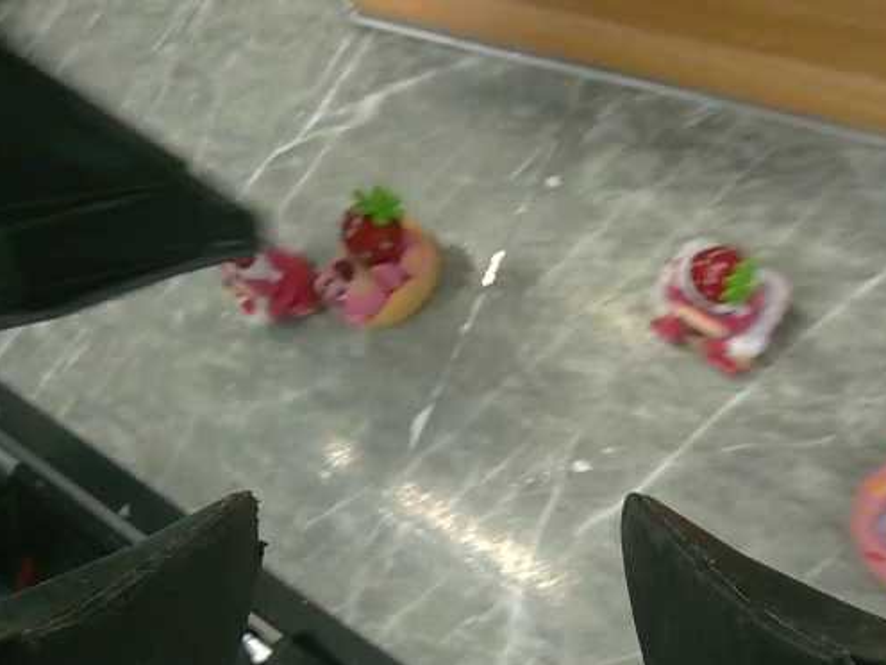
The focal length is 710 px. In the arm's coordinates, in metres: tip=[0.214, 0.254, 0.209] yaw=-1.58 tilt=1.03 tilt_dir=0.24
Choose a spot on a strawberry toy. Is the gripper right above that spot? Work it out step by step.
Strawberry toy: pixel (372, 222)
Going straight down, the gripper lands at: (618, 505)
Error right in the picture: about -0.099 m
Error up in the picture: about 0.132 m
Picture right, in the arm's axes = (cos(yaw), sin(yaw)) = (cos(-1.58), sin(-1.58)) = (-0.009, -1.000)
Picture up, in the arm's axes = (-sin(yaw), cos(yaw)) = (1.000, -0.009)
Move = error right * picture right + error up * picture up = -0.099 * (-0.009, -1.000) + 0.132 * (1.000, -0.009) = (0.133, 0.098) m
Goal = tip + move = (0.214, 0.254) + (0.133, 0.098) = (0.347, 0.352) m
Distance to move = sqrt(0.133^2 + 0.098^2) = 0.165 m
Lined up (within 0.02 m)? 0.165 >= 0.02, so no
